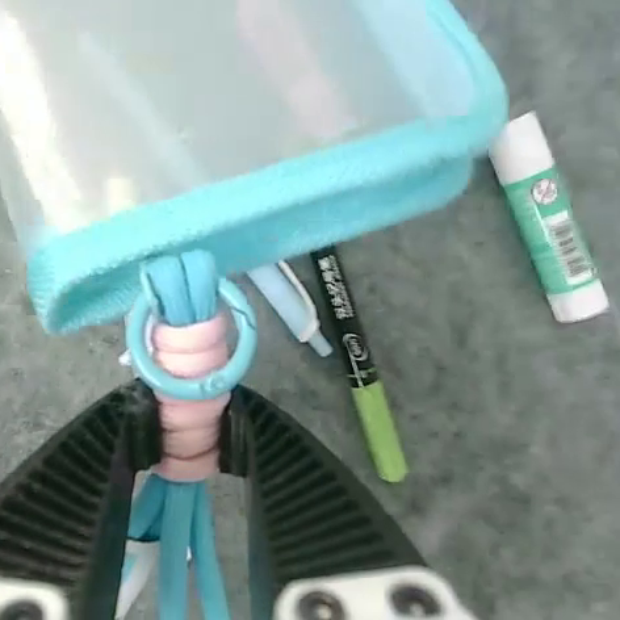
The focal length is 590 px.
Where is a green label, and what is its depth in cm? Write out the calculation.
Position in the image: (547, 218)
Endpoints: (531, 177), (574, 288)
Apparent span = √((574 - 531)² + (288 - 177)²) = 119 px
Real span ≈ 4.7 cm
Distance = focal length × real span / apparent span = 590 × 4.7 / 119 = 23.3 cm
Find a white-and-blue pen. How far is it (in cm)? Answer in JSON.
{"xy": [288, 306], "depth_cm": 22.3}
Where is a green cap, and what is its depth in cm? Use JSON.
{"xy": [381, 434], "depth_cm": 23.0}
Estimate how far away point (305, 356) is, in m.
0.23
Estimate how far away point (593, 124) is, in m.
0.25
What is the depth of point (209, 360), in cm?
12.1
